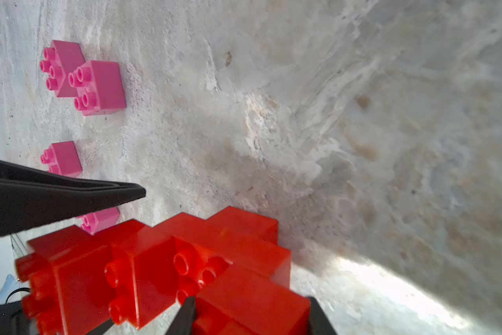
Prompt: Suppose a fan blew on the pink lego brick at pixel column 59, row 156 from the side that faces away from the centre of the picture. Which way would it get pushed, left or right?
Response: Right

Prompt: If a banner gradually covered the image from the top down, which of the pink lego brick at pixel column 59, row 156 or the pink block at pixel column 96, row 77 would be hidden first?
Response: The pink block

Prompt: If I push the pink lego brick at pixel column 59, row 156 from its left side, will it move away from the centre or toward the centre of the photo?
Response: Toward the centre

